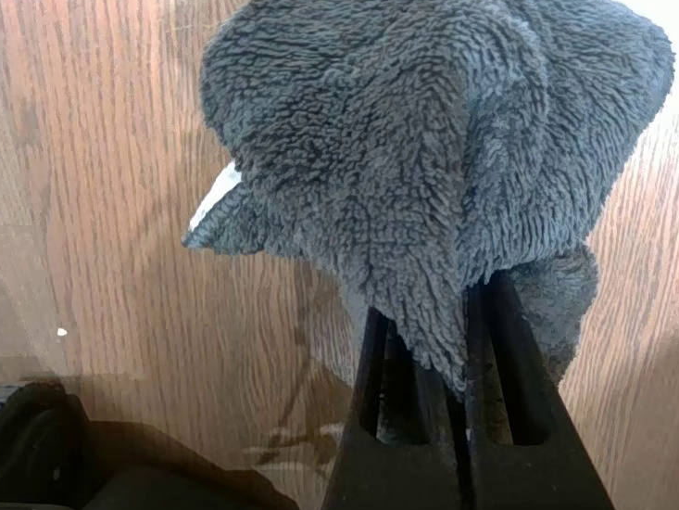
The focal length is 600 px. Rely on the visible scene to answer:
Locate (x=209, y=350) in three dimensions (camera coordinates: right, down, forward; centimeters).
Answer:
(-11.5, 8.6, 54.4)

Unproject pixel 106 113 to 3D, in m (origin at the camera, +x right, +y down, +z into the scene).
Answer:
(-0.173, -0.105, 0.468)

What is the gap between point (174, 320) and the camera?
534mm

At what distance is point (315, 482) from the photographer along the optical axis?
0.59 meters

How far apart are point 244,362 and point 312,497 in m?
0.17

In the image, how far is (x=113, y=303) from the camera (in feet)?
1.75

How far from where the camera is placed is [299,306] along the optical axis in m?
0.52

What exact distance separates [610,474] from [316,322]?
1.161 ft

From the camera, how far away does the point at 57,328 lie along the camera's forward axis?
1.797ft

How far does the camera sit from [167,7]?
434 millimetres

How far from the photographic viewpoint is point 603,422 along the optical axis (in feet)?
1.86

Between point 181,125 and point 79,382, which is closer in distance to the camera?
point 181,125

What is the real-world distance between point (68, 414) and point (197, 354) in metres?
0.14

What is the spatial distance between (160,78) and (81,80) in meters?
0.06

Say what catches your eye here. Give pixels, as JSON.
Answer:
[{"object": "fluffy dark grey cloth", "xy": [435, 128]}]

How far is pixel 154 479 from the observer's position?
559 mm
